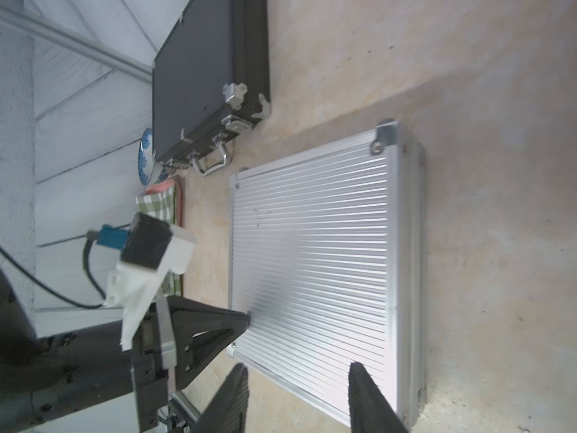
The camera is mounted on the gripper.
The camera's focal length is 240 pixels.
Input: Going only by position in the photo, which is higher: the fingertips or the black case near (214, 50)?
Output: the black case near (214, 50)
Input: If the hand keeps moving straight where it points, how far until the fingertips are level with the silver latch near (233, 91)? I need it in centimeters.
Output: 26.8
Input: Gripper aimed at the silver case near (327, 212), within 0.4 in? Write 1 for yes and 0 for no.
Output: 0
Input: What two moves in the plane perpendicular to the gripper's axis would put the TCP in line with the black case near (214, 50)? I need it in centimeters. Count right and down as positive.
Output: -11.8, -13.7
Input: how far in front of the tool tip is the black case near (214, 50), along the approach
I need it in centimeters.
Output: 31.9
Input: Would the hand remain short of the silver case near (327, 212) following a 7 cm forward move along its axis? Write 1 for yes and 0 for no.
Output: 1
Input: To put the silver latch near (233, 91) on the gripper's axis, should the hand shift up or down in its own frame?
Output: up
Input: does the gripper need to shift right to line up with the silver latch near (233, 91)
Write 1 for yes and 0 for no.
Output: 0
